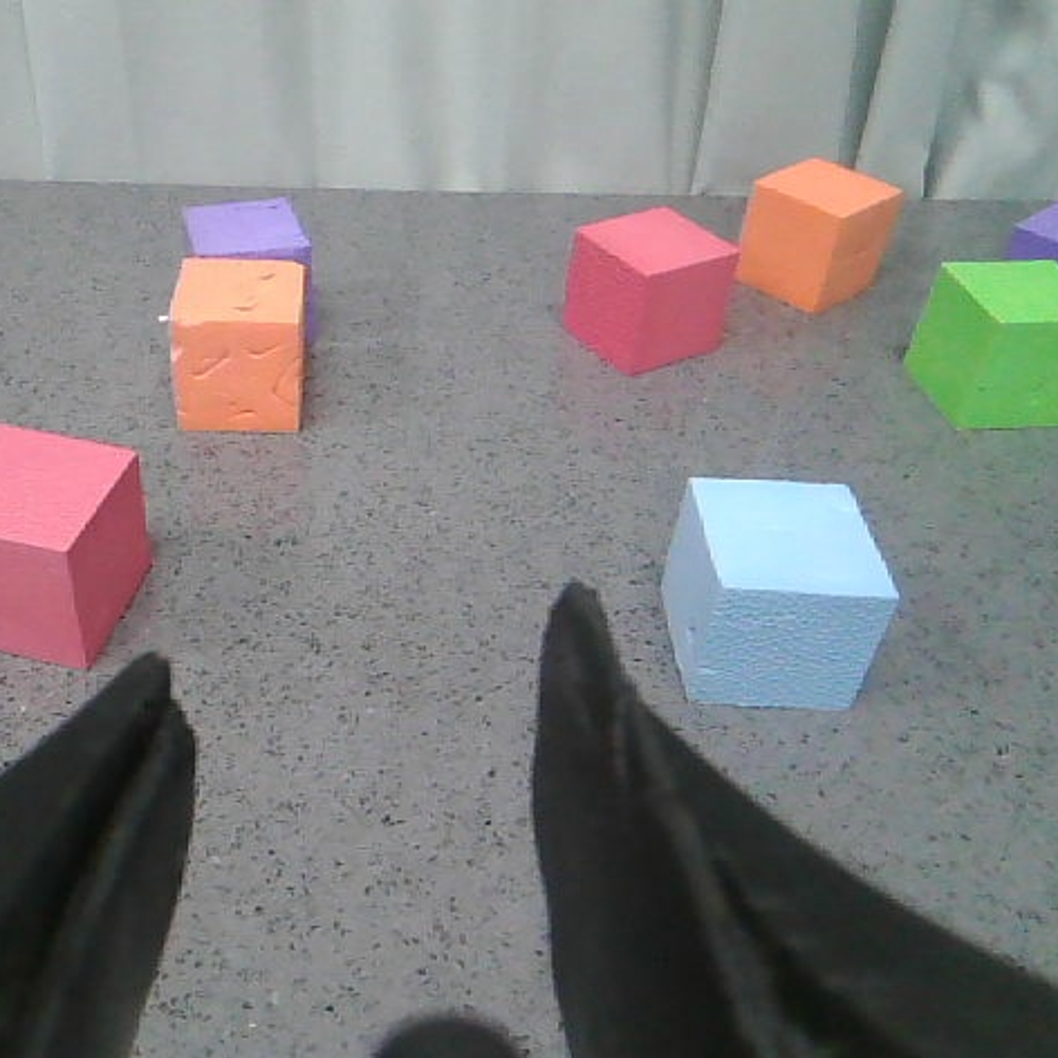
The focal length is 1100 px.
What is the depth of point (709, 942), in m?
0.078
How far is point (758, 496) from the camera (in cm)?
41.0
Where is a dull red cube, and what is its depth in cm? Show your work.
Position in the image: (32, 539)
Edges: (8, 651), (52, 434)
Apparent size = sqrt((52 - 8)^2 + (651 - 434)^2) = 221 px
Actual size ≈ 8.4 cm
Depth = focal length * actual size / apparent size = 1100 * 8.4 / 221 = 41.8 cm
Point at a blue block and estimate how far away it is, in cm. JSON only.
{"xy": [778, 595], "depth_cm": 37.2}
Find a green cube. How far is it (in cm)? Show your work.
Position in the image: (1003, 353)
Edges: (1003, 263), (1003, 427)
Apparent size = 427 - 263 = 164 px
Actual size ≈ 8.1 cm
Depth = focal length * actual size / apparent size = 1100 * 8.1 / 164 = 54.3 cm
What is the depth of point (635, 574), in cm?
46.1
